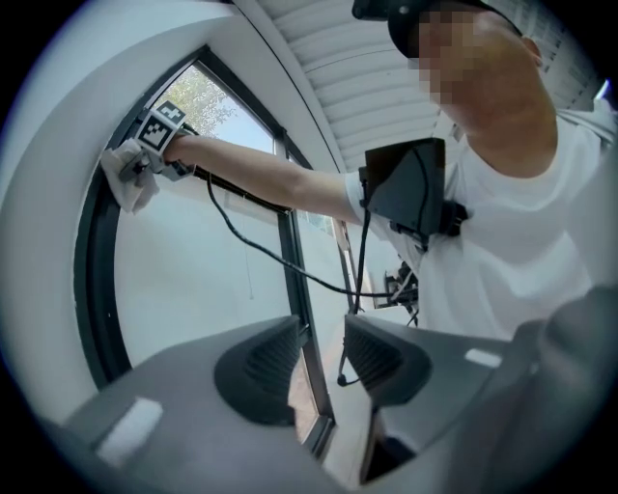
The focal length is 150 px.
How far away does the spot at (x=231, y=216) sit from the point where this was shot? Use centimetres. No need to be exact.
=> about 52 centimetres
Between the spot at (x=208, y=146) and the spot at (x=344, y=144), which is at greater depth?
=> the spot at (x=344, y=144)
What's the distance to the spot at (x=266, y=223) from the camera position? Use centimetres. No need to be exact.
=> about 71 centimetres
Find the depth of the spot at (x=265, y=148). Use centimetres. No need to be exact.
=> about 93 centimetres
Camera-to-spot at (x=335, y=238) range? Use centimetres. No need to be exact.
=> about 203 centimetres
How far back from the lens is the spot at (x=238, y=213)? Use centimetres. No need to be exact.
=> about 56 centimetres
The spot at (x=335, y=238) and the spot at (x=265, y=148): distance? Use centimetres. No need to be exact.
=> about 144 centimetres
